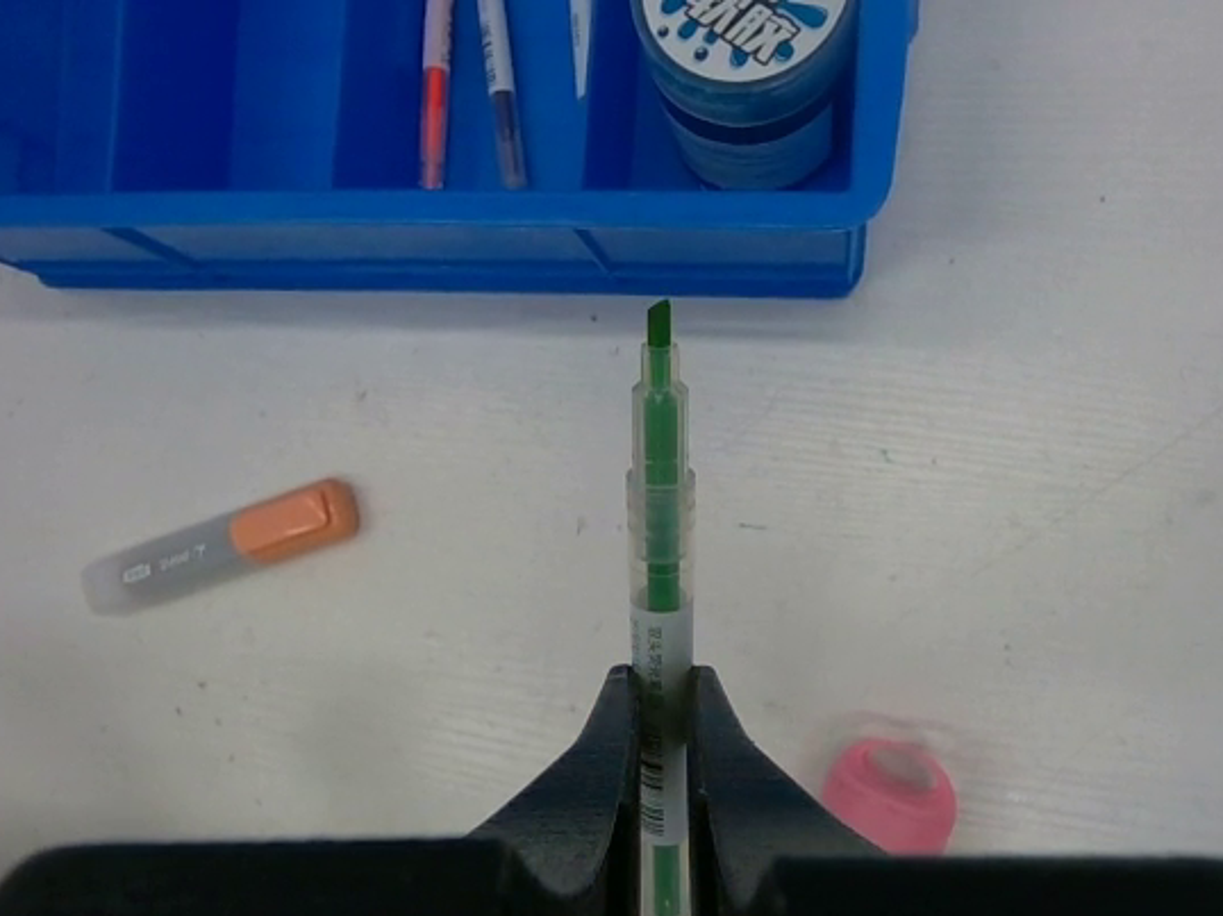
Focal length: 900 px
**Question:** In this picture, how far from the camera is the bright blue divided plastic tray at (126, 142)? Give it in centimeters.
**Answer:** 30.2 centimeters.

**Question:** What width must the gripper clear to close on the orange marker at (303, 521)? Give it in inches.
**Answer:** That'd be about 0.9 inches.

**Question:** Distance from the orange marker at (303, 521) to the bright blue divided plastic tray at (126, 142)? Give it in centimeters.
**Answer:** Just about 14.1 centimeters.

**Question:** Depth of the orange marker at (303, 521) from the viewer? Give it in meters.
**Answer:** The camera is 0.333 meters from the orange marker at (303, 521).

